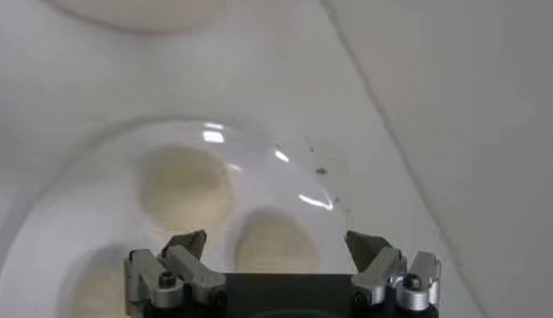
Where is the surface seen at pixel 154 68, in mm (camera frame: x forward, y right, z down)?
(384, -130, -96)

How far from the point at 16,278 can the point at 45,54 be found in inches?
8.01

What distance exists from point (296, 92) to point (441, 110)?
0.191 m

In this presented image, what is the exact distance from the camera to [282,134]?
430mm

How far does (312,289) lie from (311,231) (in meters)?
0.241

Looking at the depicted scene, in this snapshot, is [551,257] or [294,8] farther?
[294,8]

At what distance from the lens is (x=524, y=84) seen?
0.401m

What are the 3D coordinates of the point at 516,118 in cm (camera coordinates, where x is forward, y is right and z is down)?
(41.4, 26.2, -4.5)

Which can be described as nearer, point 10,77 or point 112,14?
point 10,77

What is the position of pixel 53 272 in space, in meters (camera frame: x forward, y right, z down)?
(0.273, -0.169, 0.086)

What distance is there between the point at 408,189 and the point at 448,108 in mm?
115

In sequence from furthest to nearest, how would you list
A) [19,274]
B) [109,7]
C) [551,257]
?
1. [551,257]
2. [109,7]
3. [19,274]

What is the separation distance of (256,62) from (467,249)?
0.362 meters

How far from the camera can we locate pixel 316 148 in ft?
1.463

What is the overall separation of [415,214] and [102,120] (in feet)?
1.260

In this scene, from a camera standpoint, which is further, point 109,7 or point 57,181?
point 109,7

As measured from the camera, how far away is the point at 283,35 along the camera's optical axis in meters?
0.488

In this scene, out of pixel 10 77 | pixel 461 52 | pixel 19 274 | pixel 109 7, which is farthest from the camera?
pixel 461 52

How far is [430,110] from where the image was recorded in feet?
1.645

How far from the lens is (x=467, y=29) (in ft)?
1.450

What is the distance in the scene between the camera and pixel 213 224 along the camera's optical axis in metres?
0.351

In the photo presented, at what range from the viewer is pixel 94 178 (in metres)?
0.307

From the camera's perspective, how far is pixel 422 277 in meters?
0.158
